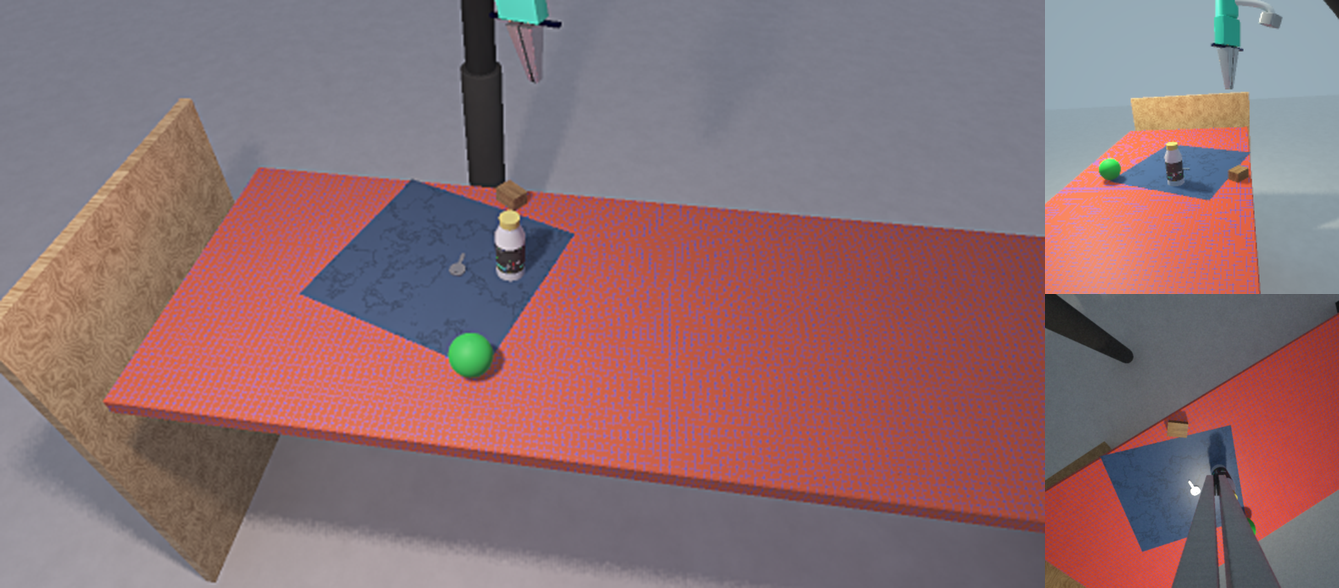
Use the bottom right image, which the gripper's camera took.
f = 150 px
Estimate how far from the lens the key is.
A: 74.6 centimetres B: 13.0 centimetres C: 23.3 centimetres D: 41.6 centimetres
D
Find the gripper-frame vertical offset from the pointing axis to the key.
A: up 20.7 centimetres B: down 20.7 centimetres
B
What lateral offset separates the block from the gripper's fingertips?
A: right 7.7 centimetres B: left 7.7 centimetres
B
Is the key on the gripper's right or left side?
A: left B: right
A
